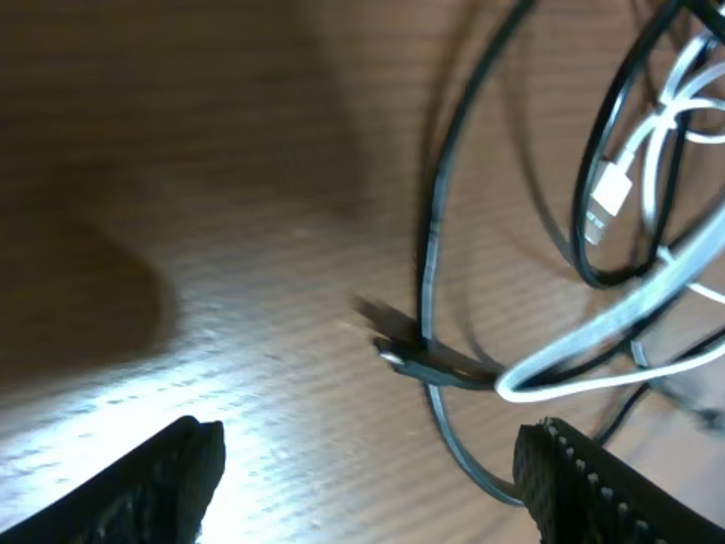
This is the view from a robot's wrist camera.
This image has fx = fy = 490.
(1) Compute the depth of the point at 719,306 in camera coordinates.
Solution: Around 24.0cm.
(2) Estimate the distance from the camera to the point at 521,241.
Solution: Depth: 16.0cm.
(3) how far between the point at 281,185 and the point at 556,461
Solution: Around 8.2cm, point to point.
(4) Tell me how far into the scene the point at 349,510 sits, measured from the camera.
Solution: It's 15.2cm away.
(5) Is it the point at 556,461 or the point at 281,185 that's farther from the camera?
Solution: Looks like the point at 281,185.
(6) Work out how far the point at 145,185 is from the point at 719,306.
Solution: Around 26.5cm.
